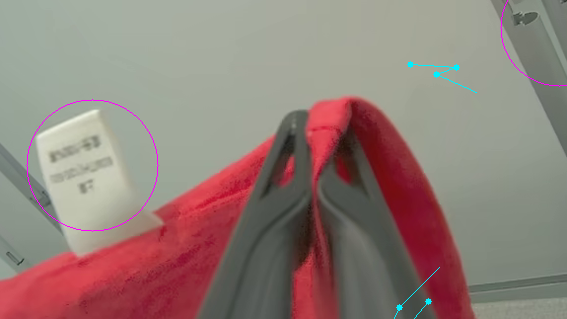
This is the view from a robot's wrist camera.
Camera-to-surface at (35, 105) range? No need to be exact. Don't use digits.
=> ninety-two centimetres
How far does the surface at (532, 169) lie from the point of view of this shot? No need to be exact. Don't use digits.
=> sixty-two centimetres
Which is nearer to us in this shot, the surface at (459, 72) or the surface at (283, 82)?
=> the surface at (459, 72)
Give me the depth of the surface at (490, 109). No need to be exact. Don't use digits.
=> fifty-nine centimetres
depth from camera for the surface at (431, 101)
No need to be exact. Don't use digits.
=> sixty-one centimetres
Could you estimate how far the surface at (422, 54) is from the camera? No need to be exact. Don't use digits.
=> fifty-eight centimetres
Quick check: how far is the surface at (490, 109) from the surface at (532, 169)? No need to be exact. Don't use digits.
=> ten centimetres
